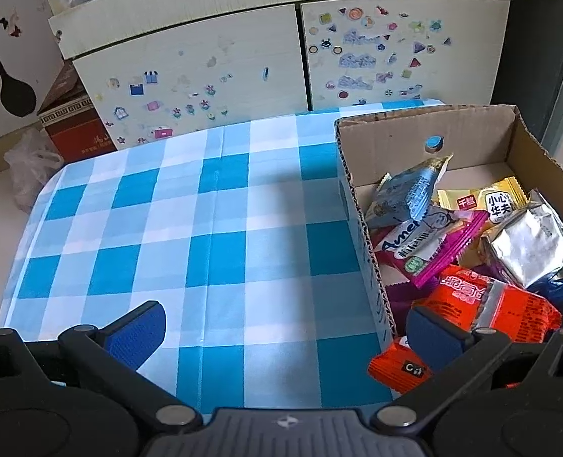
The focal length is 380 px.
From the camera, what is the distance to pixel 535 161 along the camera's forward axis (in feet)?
0.960

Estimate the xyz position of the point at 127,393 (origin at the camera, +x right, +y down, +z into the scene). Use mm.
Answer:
(-32, 34, 67)

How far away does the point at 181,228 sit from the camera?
14.31 inches

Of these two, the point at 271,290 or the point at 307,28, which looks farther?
the point at 307,28

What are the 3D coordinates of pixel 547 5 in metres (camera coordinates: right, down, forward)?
(0.349, -0.291, 0.333)

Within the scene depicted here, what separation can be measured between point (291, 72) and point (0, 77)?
3.006 ft

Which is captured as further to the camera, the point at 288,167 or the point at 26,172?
the point at 26,172

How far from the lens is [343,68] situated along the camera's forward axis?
1.333ft

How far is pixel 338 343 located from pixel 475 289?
11.4 centimetres

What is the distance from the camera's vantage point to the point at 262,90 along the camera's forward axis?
1.388 feet

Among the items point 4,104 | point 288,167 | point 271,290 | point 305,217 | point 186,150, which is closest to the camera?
point 271,290

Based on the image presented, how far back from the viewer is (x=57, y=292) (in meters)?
0.339

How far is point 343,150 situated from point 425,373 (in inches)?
7.96

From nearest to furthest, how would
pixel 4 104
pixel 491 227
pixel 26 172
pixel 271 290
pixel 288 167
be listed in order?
pixel 491 227 < pixel 271 290 < pixel 288 167 < pixel 26 172 < pixel 4 104

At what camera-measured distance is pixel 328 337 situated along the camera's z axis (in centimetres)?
27.6

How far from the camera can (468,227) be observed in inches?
8.86

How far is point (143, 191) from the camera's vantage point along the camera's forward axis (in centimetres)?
40.6

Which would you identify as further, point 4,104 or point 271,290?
point 4,104

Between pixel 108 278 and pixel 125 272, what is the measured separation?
2.0cm

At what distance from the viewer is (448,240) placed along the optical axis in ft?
0.743

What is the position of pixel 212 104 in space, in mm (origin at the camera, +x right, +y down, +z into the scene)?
(-84, -149, 432)

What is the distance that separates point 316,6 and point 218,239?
0.858 ft

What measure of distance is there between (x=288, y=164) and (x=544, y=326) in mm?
297
